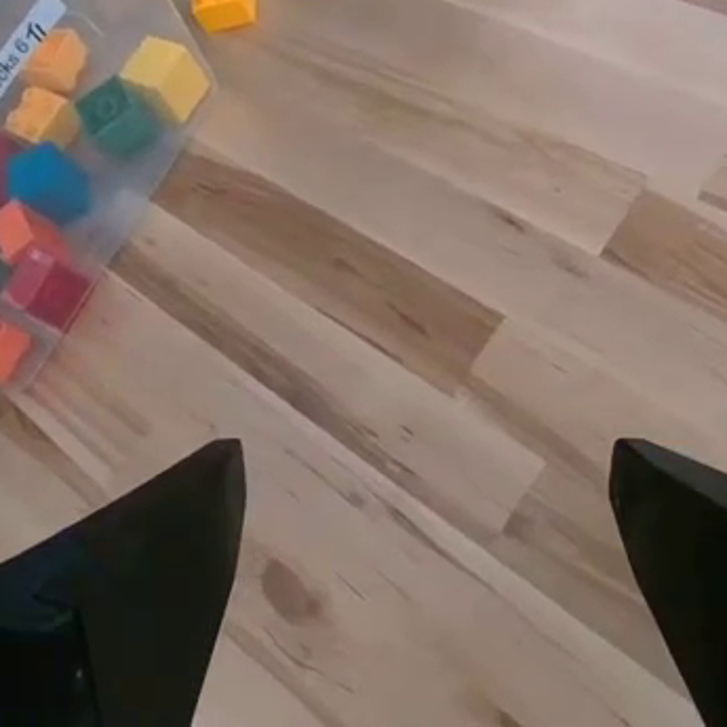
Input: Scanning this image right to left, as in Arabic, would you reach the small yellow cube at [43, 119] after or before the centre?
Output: after
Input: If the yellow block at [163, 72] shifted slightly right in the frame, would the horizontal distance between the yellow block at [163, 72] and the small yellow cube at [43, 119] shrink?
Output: no
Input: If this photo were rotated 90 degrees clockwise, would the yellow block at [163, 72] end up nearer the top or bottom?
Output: top
